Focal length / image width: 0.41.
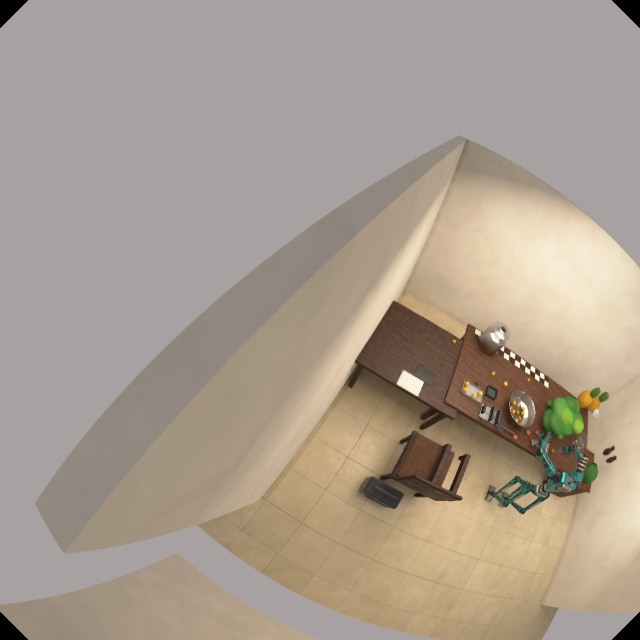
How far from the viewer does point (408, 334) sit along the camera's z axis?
2.779 meters

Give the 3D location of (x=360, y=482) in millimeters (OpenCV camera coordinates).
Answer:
(439, 1760, 2427)

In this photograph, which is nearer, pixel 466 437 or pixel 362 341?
pixel 362 341

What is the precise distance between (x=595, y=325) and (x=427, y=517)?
11.513 feet

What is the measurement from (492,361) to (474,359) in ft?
0.944

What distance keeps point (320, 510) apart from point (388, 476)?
79.7 cm

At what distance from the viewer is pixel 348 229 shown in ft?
1.935

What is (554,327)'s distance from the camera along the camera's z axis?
2.785 meters

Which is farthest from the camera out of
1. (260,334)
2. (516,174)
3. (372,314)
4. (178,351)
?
(516,174)

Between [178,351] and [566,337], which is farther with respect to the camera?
[566,337]

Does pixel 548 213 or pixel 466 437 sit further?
pixel 466 437

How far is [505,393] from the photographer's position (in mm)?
2381

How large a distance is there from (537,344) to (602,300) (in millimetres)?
1347

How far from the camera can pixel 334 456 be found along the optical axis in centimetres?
258.8

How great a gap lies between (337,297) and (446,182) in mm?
2230

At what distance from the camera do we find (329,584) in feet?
5.539

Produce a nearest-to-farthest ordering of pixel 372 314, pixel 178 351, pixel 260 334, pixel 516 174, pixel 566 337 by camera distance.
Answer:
pixel 178 351 < pixel 260 334 < pixel 372 314 < pixel 516 174 < pixel 566 337

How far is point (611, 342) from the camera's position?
7.008 ft

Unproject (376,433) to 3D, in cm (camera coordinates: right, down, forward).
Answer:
(65.4, 131.4, 277.9)

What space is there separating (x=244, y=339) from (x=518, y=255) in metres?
3.587

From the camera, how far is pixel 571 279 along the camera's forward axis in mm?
2246

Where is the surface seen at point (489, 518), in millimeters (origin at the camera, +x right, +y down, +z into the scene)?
(2124, 2488, 2098)

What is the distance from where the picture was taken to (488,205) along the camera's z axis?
8.158 ft
